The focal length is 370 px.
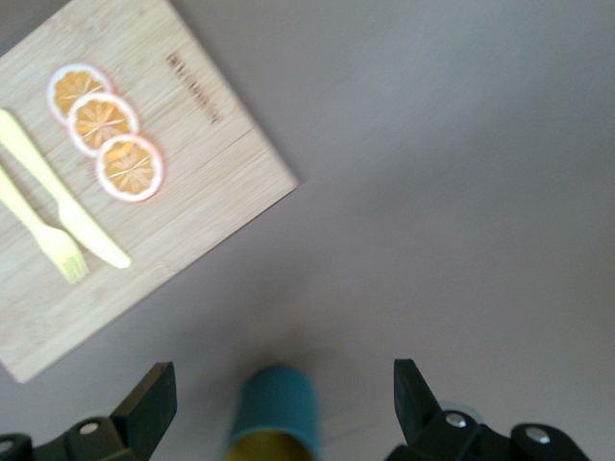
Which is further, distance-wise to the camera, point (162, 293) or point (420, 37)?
point (162, 293)

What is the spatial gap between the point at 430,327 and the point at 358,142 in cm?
18.8

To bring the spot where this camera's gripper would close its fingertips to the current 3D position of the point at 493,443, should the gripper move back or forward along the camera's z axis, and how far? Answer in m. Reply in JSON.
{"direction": "back", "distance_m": 0.063}

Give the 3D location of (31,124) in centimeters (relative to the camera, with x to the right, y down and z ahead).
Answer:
(-24.1, -9.3, 31.8)

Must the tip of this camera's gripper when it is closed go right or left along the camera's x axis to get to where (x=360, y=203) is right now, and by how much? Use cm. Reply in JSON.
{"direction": "right", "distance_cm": 5.7}

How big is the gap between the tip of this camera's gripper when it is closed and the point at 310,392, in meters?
0.200

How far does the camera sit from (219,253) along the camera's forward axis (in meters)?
0.349

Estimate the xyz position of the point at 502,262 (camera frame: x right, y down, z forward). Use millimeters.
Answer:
(180, 29, 347)

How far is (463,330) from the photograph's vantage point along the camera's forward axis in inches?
13.99

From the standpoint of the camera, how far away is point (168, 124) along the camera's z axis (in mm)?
319

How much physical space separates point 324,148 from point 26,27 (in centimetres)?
28.2

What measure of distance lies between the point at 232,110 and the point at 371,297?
210mm

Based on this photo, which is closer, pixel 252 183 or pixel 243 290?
pixel 252 183

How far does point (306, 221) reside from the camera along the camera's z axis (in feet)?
1.130

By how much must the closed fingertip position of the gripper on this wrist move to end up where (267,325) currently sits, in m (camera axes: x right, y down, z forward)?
(-0.030, 0.030, 0.194)

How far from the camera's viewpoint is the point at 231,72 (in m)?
0.329

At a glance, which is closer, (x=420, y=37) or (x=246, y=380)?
(x=420, y=37)

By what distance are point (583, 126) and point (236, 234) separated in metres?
0.329

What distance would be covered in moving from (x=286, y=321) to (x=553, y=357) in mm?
261

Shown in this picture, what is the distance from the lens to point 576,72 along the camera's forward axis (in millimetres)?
325

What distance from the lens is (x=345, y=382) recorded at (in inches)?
14.34

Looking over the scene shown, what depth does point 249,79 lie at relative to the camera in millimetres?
329

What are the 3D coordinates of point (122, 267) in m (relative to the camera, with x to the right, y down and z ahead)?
(-0.170, 0.032, 0.336)

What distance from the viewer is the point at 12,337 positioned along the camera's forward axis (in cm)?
34.8

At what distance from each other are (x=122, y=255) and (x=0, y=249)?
111 mm
